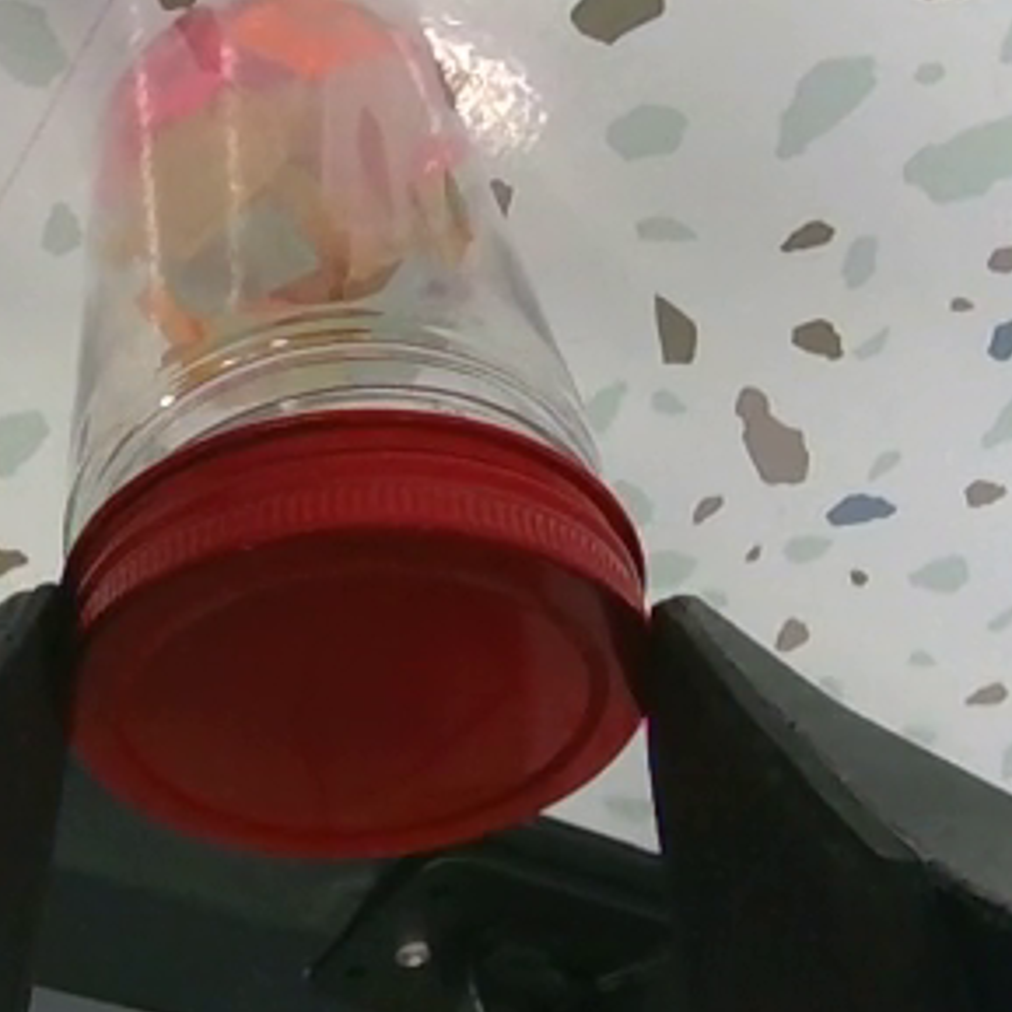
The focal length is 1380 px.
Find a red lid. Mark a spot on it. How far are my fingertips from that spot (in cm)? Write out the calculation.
Where the fingertips would meet: pixel (357, 625), depth ~ 14.9 cm
Red lid: pixel (362, 628), depth ~ 13.4 cm
Forward = object depth - fingertip depth = 13.4 - 14.9 = -1.5 cm
Right of the fingertips ~ 0.1 cm
Down from the fingertips ~ -0.1 cm
Distance = sqrt(forward**2 + right**2 + down**2) = sqrt((-1.5)**2 + 0.1**2 + (-0.1)**2) = 1.5 cm
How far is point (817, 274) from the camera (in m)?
0.272
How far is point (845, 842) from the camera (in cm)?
8.6
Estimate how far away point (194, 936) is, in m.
0.370
